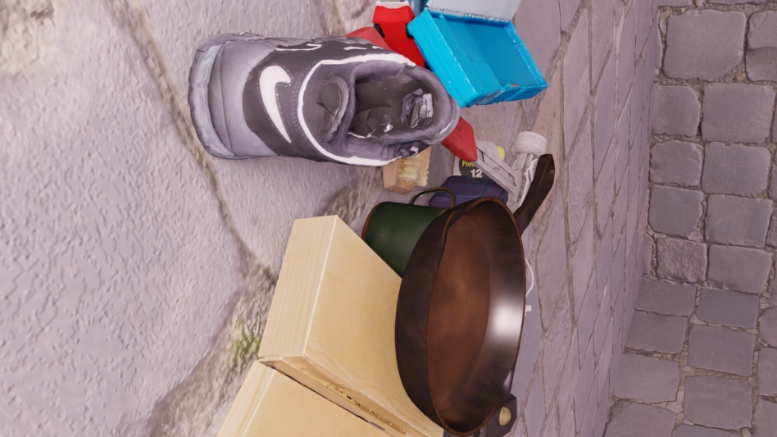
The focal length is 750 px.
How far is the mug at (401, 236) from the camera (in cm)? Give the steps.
Opposite edges: (446, 187), (388, 264)
Real size ~ 9.8 cm
Size in pixels = sqrt((446 - 388)**2 + (264 - 187)**2) = 96 px
Distance = focal length * real size / size in pixels = 750 * 9.8 / 96 = 76.6 cm
